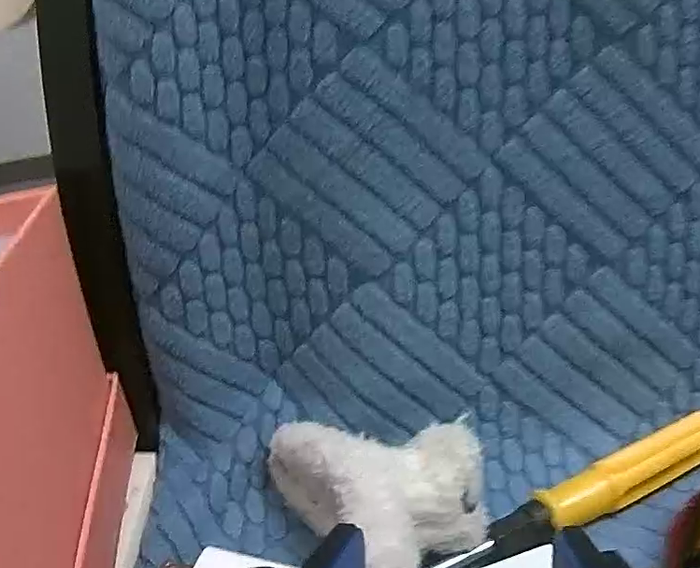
Input: Give me the depth of the spot located at column 621, row 471. Roughly is fine.
Output: 24 centimetres
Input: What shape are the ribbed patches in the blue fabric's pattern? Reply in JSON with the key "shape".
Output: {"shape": "diamond"}
Input: Give me the range from the camera to the point at column 500, row 523. Roughly is fine.
Output: 23 centimetres
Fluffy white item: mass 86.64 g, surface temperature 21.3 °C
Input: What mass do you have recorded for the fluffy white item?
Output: 86.64 g
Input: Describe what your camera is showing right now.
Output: A fluffy whitish object and a tool with a yellow handle lie on blue textured fabric with a dark edge, next to a salmon-pink box-like object on the left.
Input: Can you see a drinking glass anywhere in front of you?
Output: No, there is no drinking glass in view.
Input: i need the depth for the point at column 249, row 69
Roughly is fine.
Output: 24 centimetres
